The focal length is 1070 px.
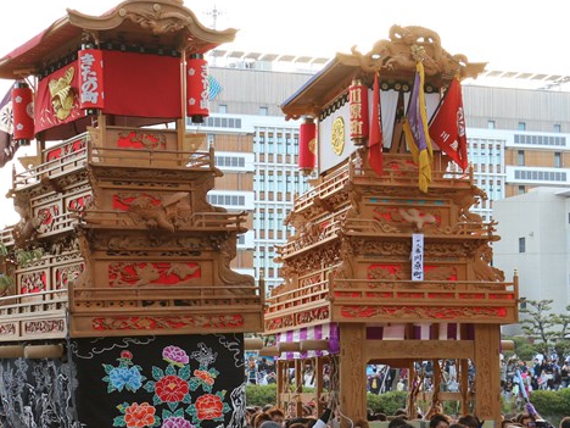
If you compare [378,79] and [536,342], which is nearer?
[378,79]

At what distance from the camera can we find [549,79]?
7999 centimetres

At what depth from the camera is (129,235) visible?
17.4 metres

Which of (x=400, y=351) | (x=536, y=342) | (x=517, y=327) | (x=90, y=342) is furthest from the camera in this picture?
(x=517, y=327)

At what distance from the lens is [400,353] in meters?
22.5

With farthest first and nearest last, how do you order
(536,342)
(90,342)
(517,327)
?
(517,327) → (536,342) → (90,342)

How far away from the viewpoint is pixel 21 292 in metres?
19.5

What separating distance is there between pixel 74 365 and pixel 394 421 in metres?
4.95

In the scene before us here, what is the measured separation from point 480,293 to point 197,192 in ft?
25.2

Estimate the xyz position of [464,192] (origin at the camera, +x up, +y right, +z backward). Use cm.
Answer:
(49, 401, -2391)

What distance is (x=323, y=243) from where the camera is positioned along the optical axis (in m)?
24.0

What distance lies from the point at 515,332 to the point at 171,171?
5042 cm

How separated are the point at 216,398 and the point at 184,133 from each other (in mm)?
4519

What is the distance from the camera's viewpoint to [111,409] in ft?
53.3

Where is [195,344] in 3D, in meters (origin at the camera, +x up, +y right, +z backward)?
(-2.08, -1.43, -17.01)

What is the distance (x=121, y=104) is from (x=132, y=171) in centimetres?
113

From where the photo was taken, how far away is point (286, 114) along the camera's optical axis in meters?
27.6

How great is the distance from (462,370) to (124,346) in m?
9.79

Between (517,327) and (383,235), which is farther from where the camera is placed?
(517,327)

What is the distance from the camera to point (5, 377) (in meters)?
18.7

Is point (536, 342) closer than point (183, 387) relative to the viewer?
No

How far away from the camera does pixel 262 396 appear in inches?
1456

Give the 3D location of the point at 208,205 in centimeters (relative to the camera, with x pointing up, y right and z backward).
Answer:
(14, -129, -1808)
